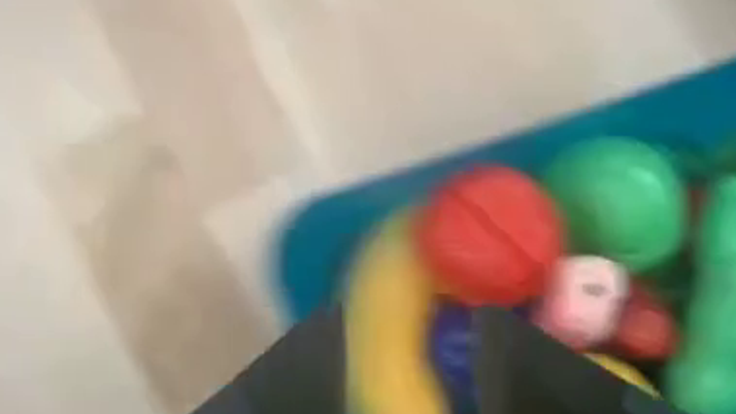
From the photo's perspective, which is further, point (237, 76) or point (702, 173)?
point (237, 76)

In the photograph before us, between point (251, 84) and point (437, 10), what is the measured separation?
82mm

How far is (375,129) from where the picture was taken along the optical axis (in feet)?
0.835

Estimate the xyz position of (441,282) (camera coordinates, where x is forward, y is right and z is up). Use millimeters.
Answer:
(189, 22, -23)

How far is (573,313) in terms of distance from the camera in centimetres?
19.1

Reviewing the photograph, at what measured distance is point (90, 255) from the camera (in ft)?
0.789

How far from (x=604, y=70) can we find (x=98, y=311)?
0.734ft

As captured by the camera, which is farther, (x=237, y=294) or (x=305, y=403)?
(x=237, y=294)

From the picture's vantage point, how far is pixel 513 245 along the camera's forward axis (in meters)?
0.177

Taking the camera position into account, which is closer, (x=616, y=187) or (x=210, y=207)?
(x=616, y=187)

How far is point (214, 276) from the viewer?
0.241m

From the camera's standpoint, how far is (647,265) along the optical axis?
0.216 metres

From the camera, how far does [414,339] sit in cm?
21.1

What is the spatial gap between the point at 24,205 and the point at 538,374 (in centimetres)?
22.5

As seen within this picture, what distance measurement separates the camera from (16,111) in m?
0.248

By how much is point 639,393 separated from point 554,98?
20.5 centimetres

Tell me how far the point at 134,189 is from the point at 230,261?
4.7cm

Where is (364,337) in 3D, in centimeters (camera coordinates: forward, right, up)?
(20.9, -0.1, -4.3)

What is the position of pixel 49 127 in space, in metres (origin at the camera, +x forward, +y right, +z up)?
(0.248, -0.126, 0.031)

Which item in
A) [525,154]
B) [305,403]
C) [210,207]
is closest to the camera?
[305,403]

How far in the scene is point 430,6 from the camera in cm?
26.4

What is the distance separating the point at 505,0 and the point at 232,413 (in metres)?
0.239

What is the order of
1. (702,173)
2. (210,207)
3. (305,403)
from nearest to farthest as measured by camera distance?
(305,403) → (702,173) → (210,207)
